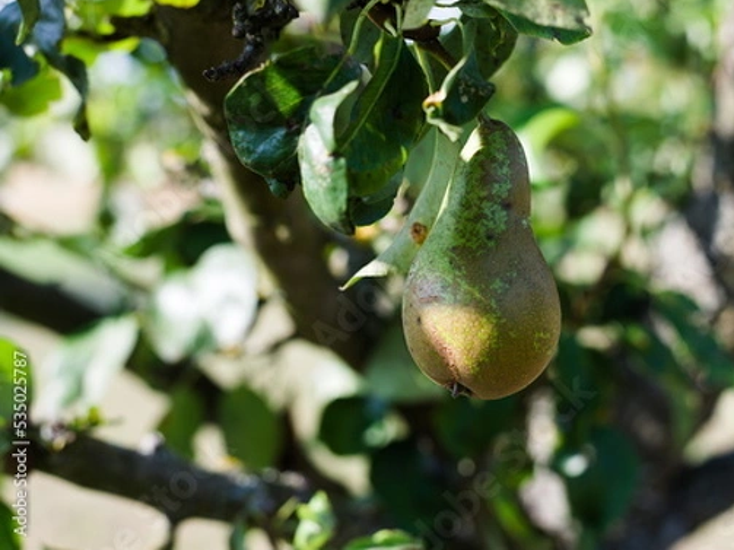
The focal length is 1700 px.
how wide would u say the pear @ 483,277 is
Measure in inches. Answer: 2.2 inches
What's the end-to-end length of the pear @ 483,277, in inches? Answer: 4.3 inches
